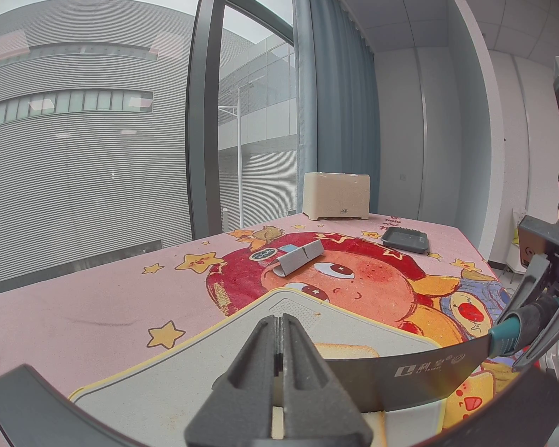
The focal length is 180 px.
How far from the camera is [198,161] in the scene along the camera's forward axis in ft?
2.231

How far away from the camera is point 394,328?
15.1cm

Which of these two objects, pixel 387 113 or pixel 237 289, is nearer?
pixel 237 289

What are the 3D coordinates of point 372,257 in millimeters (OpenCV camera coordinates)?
(177, 63, 325)

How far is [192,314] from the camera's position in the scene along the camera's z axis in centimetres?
17.3

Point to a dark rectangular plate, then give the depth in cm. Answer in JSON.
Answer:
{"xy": [405, 239], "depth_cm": 41.3}

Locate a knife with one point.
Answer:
(414, 376)

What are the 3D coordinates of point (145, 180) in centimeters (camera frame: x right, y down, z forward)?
(-53.3, -17.5, 62.3)

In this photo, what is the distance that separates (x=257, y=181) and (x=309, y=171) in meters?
0.306

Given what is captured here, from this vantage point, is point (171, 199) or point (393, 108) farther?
point (393, 108)

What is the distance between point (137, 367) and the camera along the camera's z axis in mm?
98

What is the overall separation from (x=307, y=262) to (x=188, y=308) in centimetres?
19.7

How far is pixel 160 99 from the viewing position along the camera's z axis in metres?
0.588

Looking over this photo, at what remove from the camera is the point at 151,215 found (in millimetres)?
668

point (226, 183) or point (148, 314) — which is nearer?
point (148, 314)

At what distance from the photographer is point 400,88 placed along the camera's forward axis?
6.416 ft

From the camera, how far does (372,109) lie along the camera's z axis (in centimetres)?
196.7

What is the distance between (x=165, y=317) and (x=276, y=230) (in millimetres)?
356

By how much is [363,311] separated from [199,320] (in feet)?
0.582
